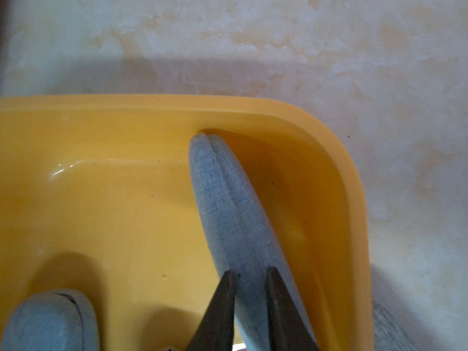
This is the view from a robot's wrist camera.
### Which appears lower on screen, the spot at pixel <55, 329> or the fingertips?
In the frame, the spot at pixel <55, 329> appears lower than the fingertips.

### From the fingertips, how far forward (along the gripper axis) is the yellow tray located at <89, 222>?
Still 66 mm.

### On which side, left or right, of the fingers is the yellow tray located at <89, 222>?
Left, no doubt.

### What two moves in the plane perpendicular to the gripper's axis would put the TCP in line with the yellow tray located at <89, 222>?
Go 138 mm left and 21 mm down.

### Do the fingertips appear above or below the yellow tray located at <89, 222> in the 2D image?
In the 2D image, the fingertips are below the yellow tray located at <89, 222>.

